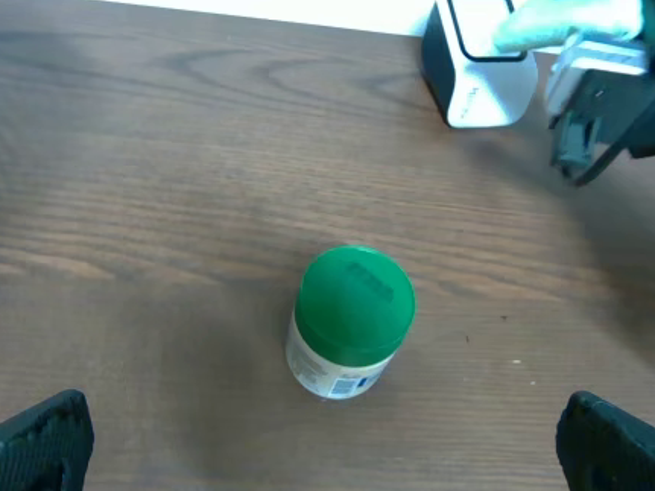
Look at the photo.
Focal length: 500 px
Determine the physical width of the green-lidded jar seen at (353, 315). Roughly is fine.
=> 6 centimeters.
